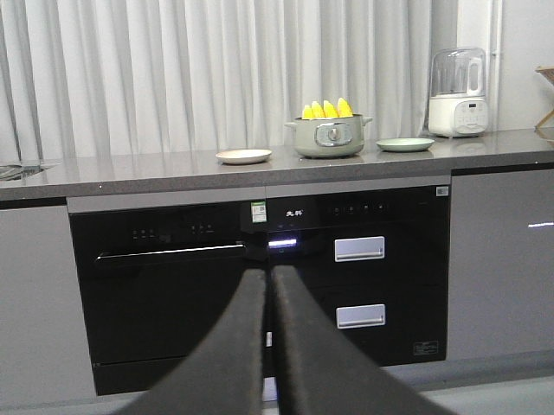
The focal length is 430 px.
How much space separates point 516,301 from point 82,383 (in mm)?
1449

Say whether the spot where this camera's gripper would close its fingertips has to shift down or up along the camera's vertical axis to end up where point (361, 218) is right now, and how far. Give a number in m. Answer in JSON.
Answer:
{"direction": "down", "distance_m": 0.062}

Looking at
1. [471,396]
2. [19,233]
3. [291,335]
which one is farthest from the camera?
[471,396]

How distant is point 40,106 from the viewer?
1.802 metres

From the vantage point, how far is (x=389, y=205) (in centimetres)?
135.0

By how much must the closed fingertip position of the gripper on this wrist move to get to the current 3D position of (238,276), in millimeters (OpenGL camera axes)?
(-91, -245, -1235)

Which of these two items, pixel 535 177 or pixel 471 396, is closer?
pixel 535 177

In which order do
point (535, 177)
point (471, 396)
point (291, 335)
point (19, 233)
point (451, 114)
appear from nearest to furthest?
point (291, 335)
point (19, 233)
point (535, 177)
point (471, 396)
point (451, 114)

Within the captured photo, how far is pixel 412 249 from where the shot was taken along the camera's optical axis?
1.389 m

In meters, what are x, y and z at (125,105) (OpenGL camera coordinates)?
(-0.601, 0.353, -1.832)

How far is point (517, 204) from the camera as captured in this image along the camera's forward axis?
137.9 centimetres

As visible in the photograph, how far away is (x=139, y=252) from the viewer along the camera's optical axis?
131.5cm

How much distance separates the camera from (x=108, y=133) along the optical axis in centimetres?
186.5

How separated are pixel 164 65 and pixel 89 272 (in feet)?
2.986

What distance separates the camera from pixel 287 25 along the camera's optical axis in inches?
71.12

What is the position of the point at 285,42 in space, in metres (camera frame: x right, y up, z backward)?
(0.075, 0.608, -1.794)

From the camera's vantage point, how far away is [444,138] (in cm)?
176.1

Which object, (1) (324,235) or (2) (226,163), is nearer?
(1) (324,235)

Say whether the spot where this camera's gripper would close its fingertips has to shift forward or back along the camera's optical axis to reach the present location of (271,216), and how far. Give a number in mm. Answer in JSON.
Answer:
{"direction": "forward", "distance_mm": 1206}

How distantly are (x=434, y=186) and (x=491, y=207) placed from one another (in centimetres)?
20.2

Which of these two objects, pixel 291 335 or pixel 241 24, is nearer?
pixel 291 335

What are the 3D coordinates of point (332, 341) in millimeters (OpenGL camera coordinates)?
(12, -28, -80)

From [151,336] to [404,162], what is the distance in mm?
958

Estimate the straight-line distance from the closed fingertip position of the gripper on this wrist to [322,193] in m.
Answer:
1.214

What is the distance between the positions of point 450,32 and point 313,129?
3.156ft

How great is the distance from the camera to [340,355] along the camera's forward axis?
0.247 feet

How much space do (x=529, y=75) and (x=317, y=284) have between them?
1.398 metres
